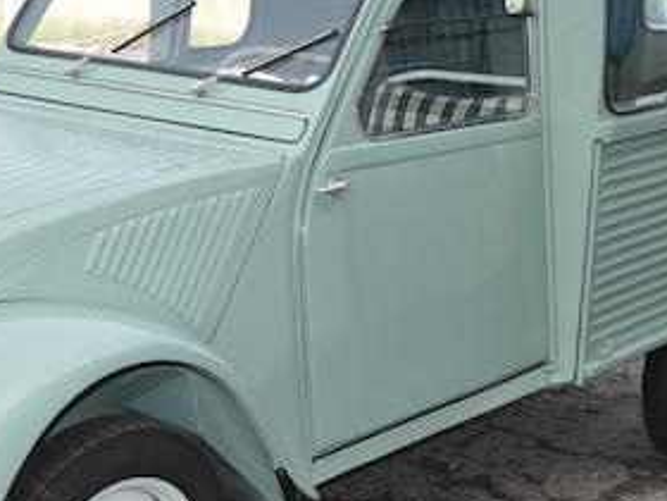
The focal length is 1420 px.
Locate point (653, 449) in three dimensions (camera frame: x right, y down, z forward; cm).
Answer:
(116, 73, 529)

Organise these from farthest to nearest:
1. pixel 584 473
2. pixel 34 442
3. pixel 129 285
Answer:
1. pixel 584 473
2. pixel 129 285
3. pixel 34 442

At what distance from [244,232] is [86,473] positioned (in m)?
0.76

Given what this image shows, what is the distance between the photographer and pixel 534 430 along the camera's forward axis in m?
5.37

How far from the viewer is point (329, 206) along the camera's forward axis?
349 centimetres

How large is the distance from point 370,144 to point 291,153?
0.82 feet

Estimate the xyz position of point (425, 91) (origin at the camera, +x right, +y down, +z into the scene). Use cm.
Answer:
(24, -42, 381)

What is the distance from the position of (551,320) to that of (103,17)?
1584mm

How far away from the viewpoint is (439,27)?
3870 millimetres

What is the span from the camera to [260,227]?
11.0 feet

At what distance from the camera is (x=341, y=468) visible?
3585mm

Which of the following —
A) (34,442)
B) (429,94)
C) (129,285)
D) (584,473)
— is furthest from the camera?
(584,473)

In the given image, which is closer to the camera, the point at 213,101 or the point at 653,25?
the point at 213,101

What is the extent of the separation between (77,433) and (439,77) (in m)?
1.52

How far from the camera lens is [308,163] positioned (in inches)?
136

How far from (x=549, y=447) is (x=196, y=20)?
2.14 metres

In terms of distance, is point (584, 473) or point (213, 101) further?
point (584, 473)

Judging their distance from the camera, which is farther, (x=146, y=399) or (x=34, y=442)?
(x=146, y=399)

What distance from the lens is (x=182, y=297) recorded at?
3240mm

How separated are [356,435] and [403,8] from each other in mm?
1111

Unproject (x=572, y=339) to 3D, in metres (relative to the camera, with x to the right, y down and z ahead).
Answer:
(0.70, 0.26, 4.27)

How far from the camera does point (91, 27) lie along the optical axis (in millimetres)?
4142

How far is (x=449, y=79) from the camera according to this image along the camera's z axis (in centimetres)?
391
